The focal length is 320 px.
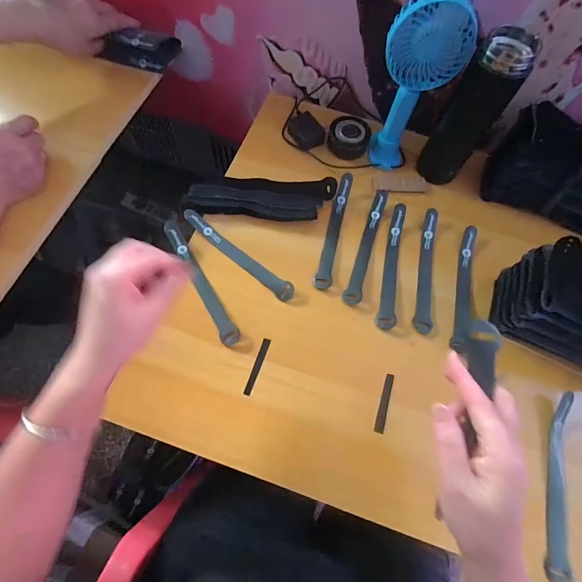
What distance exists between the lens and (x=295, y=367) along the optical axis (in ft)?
1.348

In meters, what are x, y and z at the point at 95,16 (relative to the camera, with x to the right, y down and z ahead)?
(-0.339, -0.475, 0.553)

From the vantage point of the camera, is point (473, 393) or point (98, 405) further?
point (98, 405)

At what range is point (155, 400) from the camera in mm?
355

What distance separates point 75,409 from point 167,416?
115mm

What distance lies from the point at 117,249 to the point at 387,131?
17.91 inches

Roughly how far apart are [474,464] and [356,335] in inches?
8.40

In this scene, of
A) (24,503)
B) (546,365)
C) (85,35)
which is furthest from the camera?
(85,35)

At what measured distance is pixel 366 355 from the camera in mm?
419

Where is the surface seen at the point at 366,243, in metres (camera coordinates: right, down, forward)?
(0.115, -0.072, 0.485)

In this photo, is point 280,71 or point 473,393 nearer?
point 473,393

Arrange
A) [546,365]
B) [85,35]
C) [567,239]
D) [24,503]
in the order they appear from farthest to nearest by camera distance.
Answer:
1. [85,35]
2. [546,365]
3. [567,239]
4. [24,503]

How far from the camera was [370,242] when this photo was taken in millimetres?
486

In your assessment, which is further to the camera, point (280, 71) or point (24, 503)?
point (280, 71)

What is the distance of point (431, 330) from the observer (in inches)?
16.87

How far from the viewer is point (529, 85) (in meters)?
0.519

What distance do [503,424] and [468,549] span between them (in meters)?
0.091

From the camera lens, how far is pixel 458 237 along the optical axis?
1.634 feet

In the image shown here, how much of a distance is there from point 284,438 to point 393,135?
487mm

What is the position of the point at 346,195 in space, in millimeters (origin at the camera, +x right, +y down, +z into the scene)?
(89, -155, 514)

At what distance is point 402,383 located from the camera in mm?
407

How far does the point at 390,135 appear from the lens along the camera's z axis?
1.721ft

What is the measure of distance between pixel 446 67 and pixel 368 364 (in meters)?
0.423
